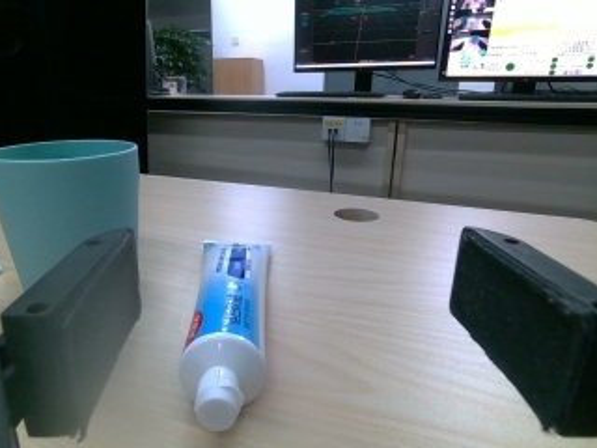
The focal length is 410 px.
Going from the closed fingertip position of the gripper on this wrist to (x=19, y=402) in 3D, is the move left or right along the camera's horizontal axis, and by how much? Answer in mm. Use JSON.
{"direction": "left", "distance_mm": 43}

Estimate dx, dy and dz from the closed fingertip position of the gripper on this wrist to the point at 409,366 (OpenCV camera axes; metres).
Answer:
(0.058, 0.067, 0.101)

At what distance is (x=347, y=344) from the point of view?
0.229m

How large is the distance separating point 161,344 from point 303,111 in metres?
1.131

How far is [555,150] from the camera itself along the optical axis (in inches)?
51.99

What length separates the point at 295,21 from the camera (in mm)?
1745

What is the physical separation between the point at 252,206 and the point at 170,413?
0.327 metres

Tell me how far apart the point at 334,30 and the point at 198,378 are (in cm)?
178.0

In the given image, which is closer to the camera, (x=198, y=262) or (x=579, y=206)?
(x=198, y=262)

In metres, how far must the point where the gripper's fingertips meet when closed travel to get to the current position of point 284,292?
0.176

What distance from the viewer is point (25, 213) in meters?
0.202

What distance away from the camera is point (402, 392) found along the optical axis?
19.6 centimetres

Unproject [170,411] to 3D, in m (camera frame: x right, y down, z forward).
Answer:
(-0.057, 0.083, 0.174)

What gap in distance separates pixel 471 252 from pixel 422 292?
219mm

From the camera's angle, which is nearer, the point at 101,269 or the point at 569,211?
the point at 101,269

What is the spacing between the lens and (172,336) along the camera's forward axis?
0.226 m

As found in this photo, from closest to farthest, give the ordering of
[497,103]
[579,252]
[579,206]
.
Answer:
1. [579,252]
2. [497,103]
3. [579,206]

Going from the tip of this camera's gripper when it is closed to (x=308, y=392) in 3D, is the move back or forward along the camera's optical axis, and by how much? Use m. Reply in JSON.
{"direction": "forward", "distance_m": 0.079}

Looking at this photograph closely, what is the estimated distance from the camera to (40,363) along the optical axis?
60 mm

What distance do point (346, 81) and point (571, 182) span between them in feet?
3.695

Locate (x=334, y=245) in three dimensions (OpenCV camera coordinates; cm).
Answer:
(3.2, 1.9, 37.0)

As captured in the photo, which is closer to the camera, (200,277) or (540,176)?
(200,277)

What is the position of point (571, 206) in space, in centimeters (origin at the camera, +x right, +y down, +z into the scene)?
(85.8, -5.6, 135.9)

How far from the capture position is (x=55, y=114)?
1244mm

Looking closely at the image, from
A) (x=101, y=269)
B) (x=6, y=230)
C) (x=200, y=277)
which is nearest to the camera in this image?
(x=101, y=269)

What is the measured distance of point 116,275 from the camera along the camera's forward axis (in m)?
0.083

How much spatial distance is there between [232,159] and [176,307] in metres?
1.397
